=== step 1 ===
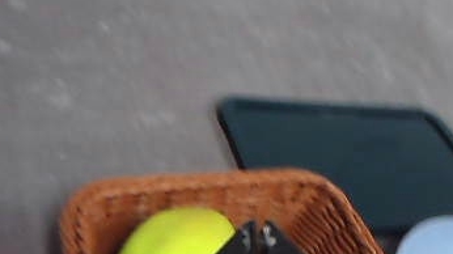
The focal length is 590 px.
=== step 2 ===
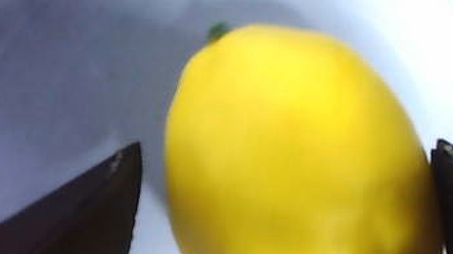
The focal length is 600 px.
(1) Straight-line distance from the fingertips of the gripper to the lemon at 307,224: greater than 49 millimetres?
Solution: no
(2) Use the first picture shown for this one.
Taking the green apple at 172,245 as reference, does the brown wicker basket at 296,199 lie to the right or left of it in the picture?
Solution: right
